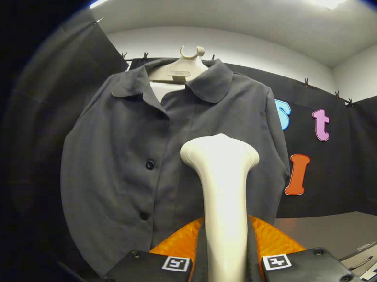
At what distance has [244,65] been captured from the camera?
1632 millimetres

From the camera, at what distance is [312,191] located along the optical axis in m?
0.772

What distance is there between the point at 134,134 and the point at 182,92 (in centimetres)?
12.3

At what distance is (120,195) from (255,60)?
2.120 m

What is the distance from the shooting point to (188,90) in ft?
0.918

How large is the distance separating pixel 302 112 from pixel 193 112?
1.015 m

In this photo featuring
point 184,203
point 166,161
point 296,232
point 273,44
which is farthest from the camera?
point 273,44

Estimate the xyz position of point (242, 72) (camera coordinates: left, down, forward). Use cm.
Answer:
(-37.6, -62.8, 105.9)

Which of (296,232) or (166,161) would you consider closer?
(166,161)

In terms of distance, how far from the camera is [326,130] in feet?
2.749

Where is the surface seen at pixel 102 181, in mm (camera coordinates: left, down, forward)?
(163, 78, 251)

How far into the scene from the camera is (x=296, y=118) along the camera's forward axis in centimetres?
88.3

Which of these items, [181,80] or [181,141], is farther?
[181,80]

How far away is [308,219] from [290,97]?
957 millimetres

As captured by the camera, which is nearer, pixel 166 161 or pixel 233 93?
pixel 166 161

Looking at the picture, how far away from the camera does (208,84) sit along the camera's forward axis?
0.900 feet

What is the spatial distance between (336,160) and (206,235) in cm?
127.9

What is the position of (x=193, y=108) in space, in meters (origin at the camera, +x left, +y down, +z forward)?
(-0.007, -0.069, 0.278)

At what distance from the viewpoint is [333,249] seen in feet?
0.456

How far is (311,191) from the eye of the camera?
77.4 cm

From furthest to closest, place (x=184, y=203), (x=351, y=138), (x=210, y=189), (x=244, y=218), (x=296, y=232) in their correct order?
(x=351, y=138), (x=296, y=232), (x=184, y=203), (x=210, y=189), (x=244, y=218)

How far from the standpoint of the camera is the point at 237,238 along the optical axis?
3.41 inches

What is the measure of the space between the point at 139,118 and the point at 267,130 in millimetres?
235
